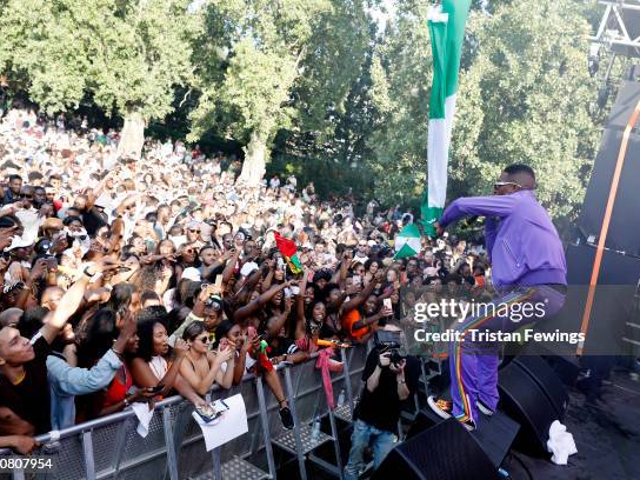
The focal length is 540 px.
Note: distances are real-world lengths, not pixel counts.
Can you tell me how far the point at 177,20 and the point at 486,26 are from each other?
45.0 feet

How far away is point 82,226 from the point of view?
761 cm

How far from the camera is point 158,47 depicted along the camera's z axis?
23.9 m

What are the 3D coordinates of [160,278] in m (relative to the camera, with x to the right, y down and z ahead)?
(-1.91, 0.46, 6.51)

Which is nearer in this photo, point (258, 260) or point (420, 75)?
point (258, 260)

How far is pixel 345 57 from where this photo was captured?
24930 millimetres

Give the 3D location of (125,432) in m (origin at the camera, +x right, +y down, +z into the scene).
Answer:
(-1.35, 1.33, 3.78)

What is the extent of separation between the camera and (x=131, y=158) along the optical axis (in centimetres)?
1893

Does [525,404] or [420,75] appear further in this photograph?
[420,75]

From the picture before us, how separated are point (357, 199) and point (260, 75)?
8.46 m

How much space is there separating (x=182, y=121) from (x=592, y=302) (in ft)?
94.8

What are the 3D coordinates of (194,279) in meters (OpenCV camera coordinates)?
(-1.51, 0.47, 6.54)

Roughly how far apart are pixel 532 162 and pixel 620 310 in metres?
10.1

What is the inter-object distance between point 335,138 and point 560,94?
47.4ft

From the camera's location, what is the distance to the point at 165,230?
9062 mm

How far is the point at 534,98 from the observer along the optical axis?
1748 cm

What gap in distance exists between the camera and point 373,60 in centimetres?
2184

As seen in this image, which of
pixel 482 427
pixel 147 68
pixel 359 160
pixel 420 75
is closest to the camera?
pixel 482 427

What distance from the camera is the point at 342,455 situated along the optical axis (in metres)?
6.13

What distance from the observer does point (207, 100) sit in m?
25.8

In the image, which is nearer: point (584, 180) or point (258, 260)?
point (258, 260)

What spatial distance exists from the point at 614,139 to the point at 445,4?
556 centimetres

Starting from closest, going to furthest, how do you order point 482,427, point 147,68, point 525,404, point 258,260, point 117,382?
point 117,382, point 482,427, point 525,404, point 258,260, point 147,68
